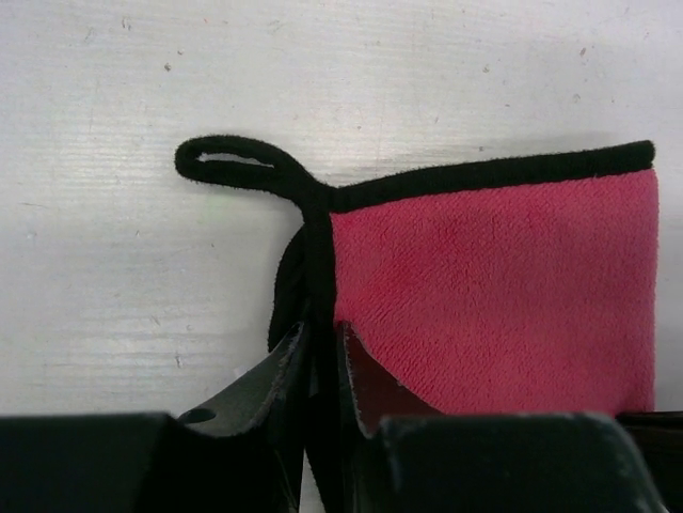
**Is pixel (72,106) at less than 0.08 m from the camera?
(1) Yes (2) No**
(2)

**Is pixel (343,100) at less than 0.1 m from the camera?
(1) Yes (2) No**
(2)

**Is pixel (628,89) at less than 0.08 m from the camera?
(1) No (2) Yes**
(1)

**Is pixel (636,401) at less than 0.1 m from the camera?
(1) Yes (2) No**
(2)

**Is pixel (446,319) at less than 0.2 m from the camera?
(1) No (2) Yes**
(2)

